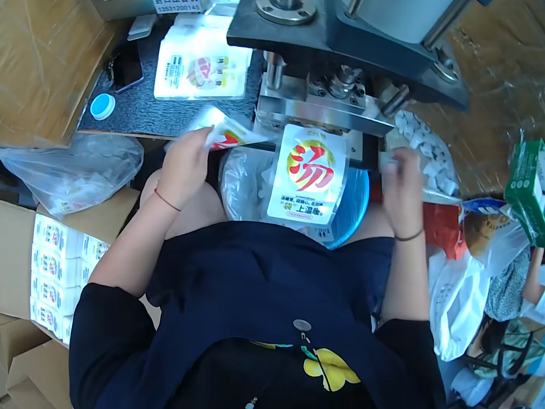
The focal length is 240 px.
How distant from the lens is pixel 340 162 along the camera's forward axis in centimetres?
38.7

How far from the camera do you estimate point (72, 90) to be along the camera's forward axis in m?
0.32

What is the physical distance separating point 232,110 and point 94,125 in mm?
315

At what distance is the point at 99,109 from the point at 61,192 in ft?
1.03

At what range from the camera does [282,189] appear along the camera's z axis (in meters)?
0.38

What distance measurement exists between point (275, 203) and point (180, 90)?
11.79 inches

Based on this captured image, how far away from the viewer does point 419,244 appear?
326 millimetres

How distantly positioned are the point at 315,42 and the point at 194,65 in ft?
1.16

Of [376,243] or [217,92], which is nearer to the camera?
[217,92]

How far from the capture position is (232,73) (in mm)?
422

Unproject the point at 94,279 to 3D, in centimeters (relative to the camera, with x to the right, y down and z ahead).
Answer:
(-30.5, 13.5, 31.4)

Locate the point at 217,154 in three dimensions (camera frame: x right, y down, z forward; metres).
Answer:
(-0.159, -0.145, 0.670)

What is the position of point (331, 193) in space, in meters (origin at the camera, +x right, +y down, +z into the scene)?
(0.099, -0.018, 0.396)

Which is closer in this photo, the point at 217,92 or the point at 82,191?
the point at 217,92

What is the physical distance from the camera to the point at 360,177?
60.0 cm

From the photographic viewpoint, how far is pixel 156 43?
0.42m

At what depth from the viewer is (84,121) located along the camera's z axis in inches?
15.39

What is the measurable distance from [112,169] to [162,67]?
1.441ft

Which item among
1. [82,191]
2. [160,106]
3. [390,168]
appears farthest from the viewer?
[82,191]

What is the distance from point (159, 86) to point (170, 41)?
0.369 feet

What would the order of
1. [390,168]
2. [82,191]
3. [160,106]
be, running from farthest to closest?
1. [82,191]
2. [160,106]
3. [390,168]

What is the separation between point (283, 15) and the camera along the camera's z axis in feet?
0.51

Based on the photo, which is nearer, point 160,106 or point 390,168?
point 390,168
